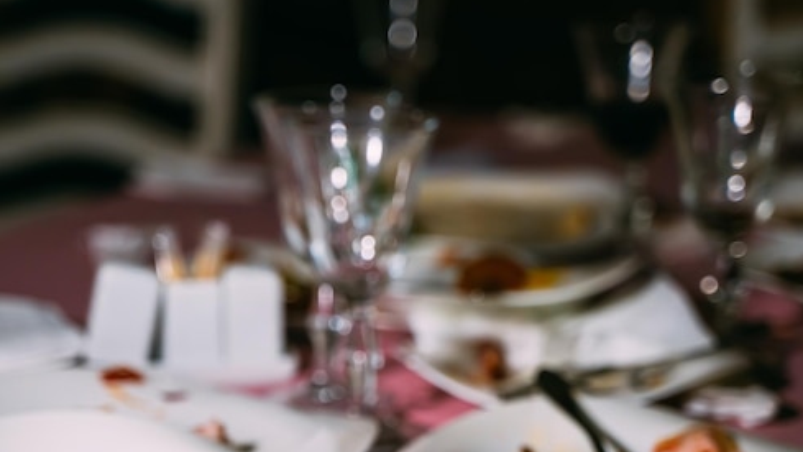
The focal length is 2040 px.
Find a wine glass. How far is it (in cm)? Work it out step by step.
Pixel: (358, 207)
Edge pixels: (355, 96), (362, 411)
Span in the image = √((362 − 355)² + (411 − 96)²) = 315 px
Real span ≈ 17.8 cm
Depth = focal length × real span ÷ span in the image = 2040 × 17.8 ÷ 315 = 115.3 cm
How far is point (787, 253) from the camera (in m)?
1.560
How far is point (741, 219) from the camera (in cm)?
132.5
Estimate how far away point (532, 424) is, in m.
1.099
